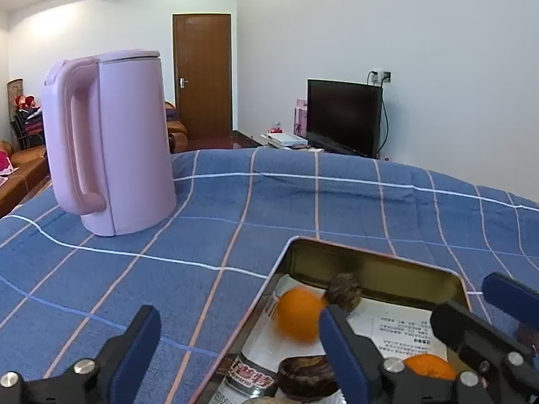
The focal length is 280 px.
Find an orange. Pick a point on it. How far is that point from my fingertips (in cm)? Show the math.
Where the fingertips would meet: pixel (238, 310), depth ≈ 13.1 cm
Orange: pixel (298, 307), depth ≈ 18.2 cm
Forward = object depth - fingertip depth = 18.2 - 13.1 = 5.1 cm
Right of the fingertips ≈ 4.0 cm
Down from the fingertips ≈ 1.2 cm
Straight-line distance = √(forward² + right² + down²) = √(5.1² + 4.0² + 1.2²) = 6.6 cm
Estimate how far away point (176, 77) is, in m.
3.555
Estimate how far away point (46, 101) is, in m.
0.185
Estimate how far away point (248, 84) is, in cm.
345.3
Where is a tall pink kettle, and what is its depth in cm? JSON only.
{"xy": [109, 160], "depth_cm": 27.3}
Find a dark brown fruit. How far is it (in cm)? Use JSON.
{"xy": [303, 378], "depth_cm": 13.4}
